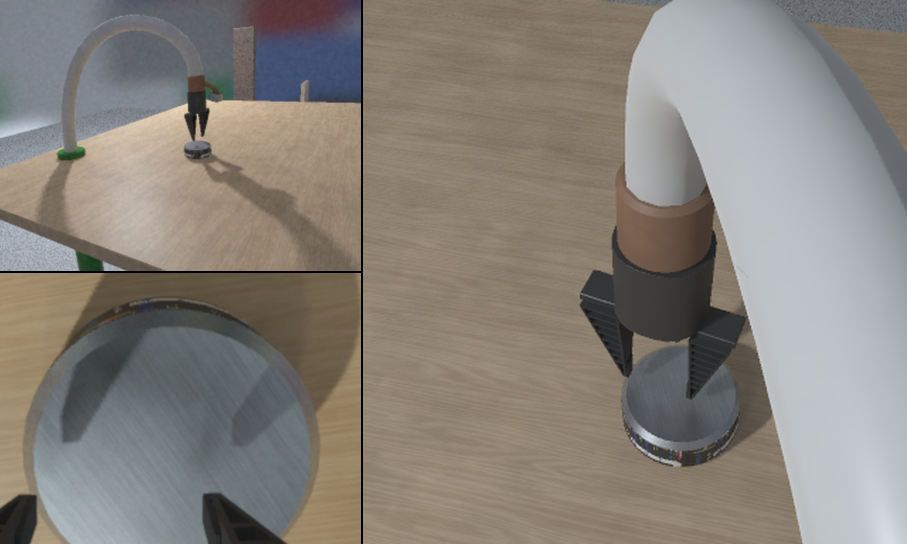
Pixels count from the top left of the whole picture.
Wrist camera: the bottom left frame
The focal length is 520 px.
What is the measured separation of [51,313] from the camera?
0.166 metres

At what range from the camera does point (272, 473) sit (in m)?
0.152

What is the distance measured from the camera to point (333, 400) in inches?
7.23

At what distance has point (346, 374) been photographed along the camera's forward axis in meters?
0.181

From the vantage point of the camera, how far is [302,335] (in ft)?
0.574

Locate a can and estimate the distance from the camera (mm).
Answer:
(167, 437), 146 mm

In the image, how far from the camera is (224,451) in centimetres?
14.8

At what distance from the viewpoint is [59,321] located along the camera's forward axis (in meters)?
0.167

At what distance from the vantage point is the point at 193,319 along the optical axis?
0.137 m
